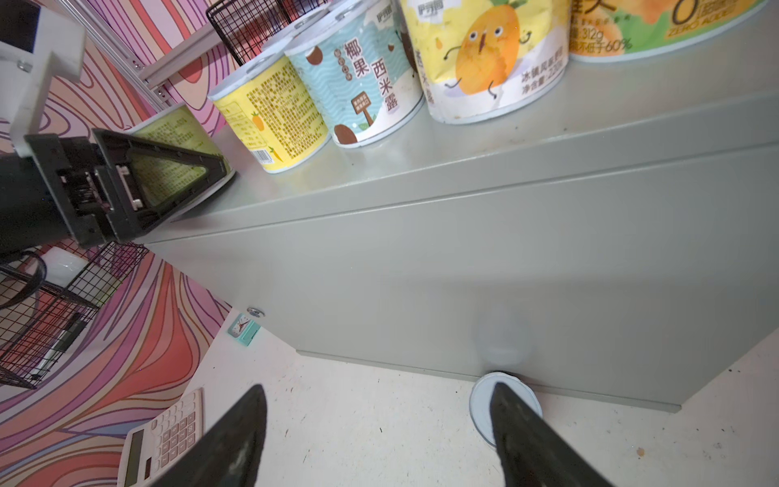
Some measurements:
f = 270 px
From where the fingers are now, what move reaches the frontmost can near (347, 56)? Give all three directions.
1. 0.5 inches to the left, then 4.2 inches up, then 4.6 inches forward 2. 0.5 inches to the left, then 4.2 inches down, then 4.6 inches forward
1. 0.5 inches to the left, then 4.2 inches up, then 4.6 inches forward
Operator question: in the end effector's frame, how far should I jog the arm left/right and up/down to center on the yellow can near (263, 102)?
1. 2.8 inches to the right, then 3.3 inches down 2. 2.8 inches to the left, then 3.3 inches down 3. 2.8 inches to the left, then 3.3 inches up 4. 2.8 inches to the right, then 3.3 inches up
3. 2.8 inches to the left, then 3.3 inches up
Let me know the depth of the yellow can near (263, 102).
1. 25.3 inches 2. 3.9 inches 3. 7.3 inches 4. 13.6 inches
3. 7.3 inches
